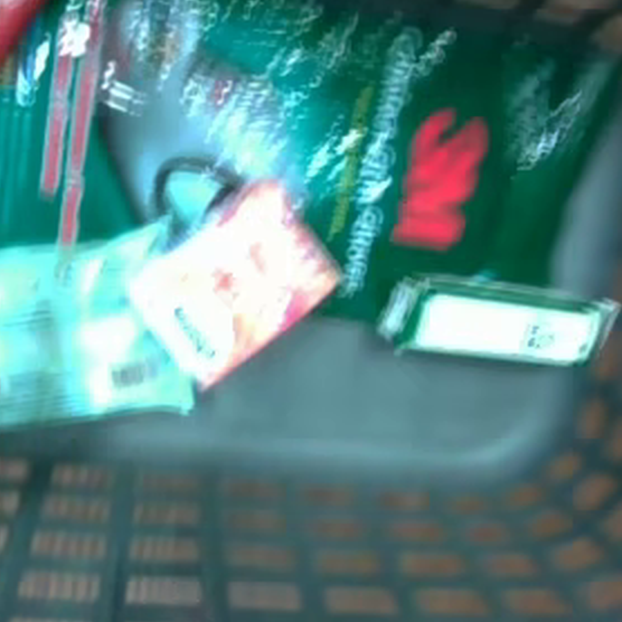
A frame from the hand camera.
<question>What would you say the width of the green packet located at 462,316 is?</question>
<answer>I'd estimate 0.034 m.</answer>
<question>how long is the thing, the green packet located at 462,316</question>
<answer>0.105 m.</answer>
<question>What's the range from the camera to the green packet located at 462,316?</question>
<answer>Estimated at 0.319 m.</answer>
